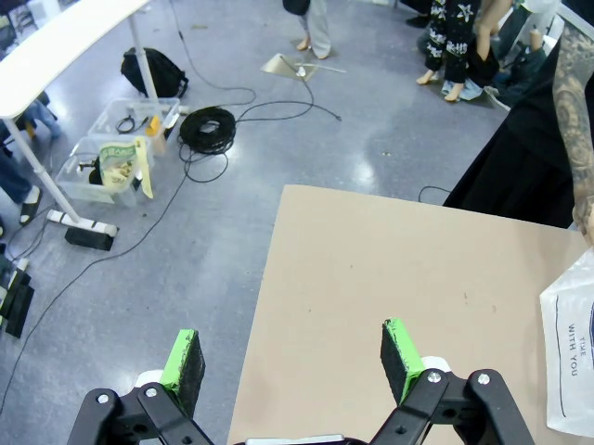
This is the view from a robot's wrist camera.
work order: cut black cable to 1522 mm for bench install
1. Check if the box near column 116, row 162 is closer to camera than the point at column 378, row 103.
Yes.
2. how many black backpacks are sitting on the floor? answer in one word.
one
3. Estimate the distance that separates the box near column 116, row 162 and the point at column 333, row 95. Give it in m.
1.55 m
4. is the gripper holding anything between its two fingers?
no, there's nothing held between the fingers.
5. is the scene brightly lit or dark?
it's brightly lit, with light reflecting off the floor.
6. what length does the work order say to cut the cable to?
the work order says to cut it to 1522 mm.
